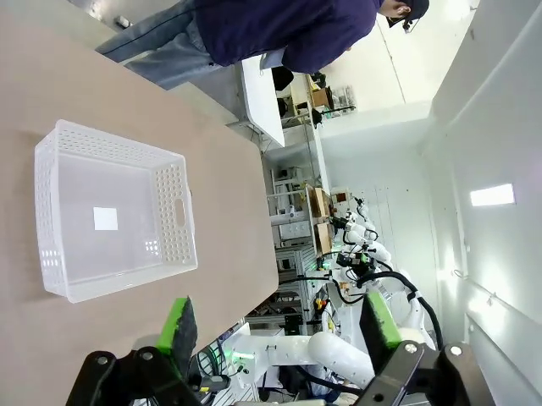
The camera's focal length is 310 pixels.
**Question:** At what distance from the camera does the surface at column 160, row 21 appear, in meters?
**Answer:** Approx. 0.990 m.

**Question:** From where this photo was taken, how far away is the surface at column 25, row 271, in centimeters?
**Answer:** Approx. 28.3 cm.

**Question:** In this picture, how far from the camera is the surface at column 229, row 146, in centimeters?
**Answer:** Approx. 92.5 cm.

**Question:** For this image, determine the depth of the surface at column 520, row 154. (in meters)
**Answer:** Approx. 1.993 m.

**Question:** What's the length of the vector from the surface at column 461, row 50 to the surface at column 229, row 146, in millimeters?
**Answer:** Approx. 3167 mm.

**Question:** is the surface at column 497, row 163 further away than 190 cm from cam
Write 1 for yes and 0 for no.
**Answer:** 1

